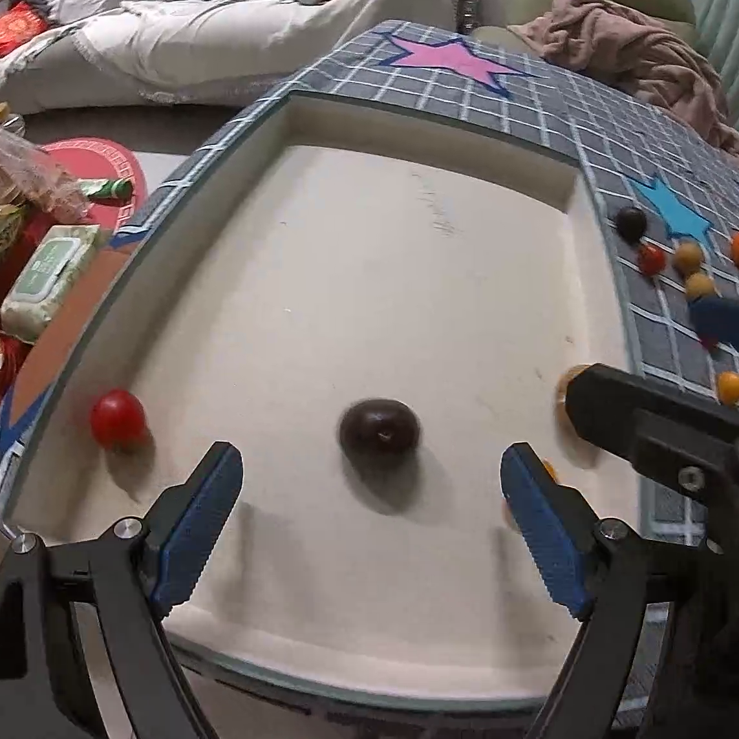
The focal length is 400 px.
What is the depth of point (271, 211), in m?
0.208
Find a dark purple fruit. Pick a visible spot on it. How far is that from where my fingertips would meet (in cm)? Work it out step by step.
Where the fingertips would meet: pixel (370, 444), depth ≈ 13.1 cm
Dark purple fruit: pixel (379, 428), depth ≈ 12.3 cm
Forward = object depth - fingertip depth = 12.3 - 13.1 = -0.8 cm
Right of the fingertips ≈ 0.3 cm
Down from the fingertips ≈ -0.8 cm
Total distance = sqrt(forward^2 + right^2 + down^2) = sqrt((-0.8)^2 + 0.3^2 + (-0.8)^2) = 1.2 cm
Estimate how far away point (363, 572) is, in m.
0.119
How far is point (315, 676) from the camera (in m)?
0.095
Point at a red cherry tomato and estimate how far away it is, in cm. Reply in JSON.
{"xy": [116, 416], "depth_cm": 11.4}
